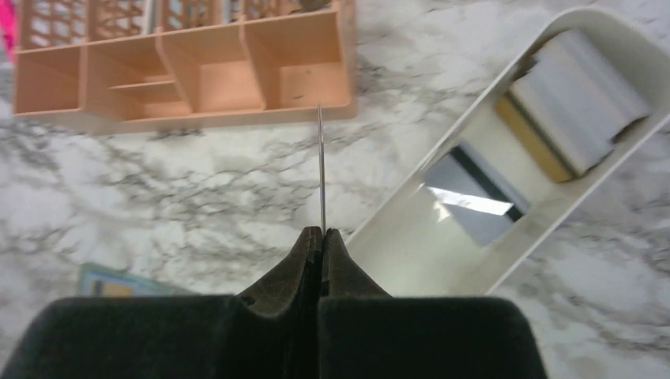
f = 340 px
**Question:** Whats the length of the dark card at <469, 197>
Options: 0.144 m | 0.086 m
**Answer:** 0.086 m

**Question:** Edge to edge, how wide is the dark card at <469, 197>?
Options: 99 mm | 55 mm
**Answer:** 55 mm

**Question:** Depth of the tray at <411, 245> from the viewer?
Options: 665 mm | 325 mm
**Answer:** 325 mm

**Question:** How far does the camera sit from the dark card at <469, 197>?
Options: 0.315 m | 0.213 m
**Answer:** 0.315 m

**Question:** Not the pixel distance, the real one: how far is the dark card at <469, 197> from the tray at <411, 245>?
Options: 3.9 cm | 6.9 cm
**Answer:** 6.9 cm

